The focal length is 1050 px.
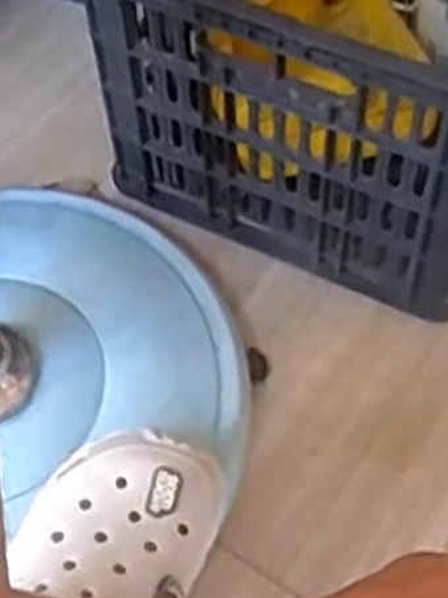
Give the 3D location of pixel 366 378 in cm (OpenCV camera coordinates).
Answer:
(10.8, 5.9, 80.2)

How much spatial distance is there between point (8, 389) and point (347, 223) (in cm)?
27.4

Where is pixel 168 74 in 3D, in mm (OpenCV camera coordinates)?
(-40, -161, 742)

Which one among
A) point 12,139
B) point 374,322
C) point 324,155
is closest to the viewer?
point 324,155

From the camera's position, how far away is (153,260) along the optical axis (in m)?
0.824

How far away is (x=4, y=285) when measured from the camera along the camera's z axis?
2.651 ft

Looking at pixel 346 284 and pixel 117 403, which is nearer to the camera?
pixel 117 403

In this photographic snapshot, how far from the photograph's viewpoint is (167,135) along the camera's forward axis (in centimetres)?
80.9

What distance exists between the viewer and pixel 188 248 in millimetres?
880

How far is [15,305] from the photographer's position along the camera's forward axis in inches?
31.37

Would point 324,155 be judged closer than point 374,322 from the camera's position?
Yes

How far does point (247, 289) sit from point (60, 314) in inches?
6.14

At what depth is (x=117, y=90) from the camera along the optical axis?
2.574ft

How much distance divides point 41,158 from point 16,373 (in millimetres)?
247

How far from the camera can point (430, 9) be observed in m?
0.838

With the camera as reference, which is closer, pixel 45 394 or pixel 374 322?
pixel 45 394

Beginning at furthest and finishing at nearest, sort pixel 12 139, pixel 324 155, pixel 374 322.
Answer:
pixel 12 139
pixel 374 322
pixel 324 155

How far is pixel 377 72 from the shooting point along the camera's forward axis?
0.640m

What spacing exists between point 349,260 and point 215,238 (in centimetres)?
11.5

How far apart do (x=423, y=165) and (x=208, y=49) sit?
16.4cm

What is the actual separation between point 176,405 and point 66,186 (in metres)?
0.238

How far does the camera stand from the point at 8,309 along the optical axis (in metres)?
0.796

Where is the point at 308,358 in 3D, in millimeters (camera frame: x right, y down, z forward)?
(65, 45, 812)
